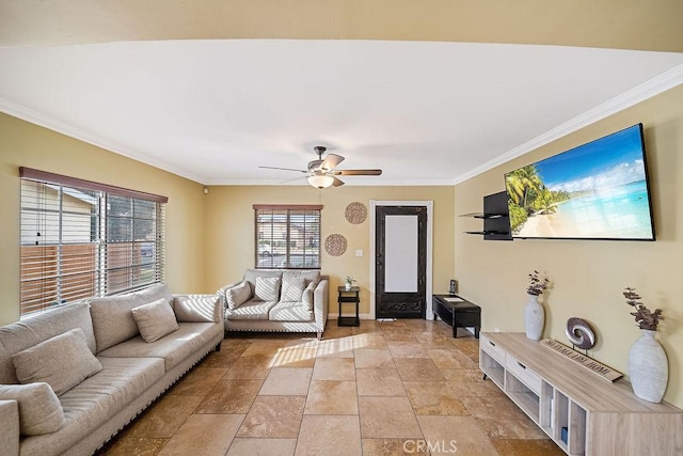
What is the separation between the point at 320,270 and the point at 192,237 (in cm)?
230

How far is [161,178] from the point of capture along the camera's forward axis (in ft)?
12.6

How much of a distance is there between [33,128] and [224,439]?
3006 millimetres

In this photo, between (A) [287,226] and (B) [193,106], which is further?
(A) [287,226]

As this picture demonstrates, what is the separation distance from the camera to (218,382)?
276cm

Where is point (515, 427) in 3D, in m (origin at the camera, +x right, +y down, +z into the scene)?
(1.41, 1.61, 2.14)

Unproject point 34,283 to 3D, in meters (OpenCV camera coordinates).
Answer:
(-2.64, 0.48, 2.28)

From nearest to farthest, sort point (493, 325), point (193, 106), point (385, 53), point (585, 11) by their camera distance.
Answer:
point (585, 11)
point (385, 53)
point (193, 106)
point (493, 325)

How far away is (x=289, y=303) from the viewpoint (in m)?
4.17

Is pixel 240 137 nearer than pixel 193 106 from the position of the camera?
No

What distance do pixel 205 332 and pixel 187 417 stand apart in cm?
94

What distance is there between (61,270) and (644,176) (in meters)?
4.65

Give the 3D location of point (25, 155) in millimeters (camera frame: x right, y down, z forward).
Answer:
(-2633, -604, 2207)

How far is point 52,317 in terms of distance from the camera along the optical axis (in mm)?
2121

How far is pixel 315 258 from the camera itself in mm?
4957

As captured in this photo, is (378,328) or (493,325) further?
(378,328)

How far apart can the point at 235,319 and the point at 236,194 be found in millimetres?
2284

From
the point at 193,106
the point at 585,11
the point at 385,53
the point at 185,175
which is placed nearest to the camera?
the point at 585,11

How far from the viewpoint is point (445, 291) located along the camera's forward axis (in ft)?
16.1

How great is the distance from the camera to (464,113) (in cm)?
220

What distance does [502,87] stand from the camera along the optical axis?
1768mm

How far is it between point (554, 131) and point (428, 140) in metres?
1.13

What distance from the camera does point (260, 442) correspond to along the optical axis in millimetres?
1970
